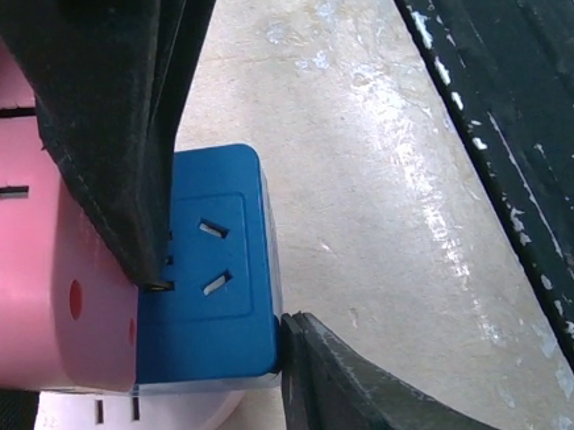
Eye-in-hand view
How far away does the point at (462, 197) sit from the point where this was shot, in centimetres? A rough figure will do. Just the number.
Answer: 23
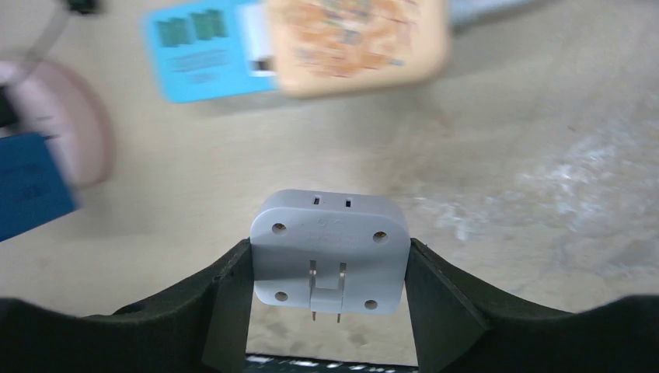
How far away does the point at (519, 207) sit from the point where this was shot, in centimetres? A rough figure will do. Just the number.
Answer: 19
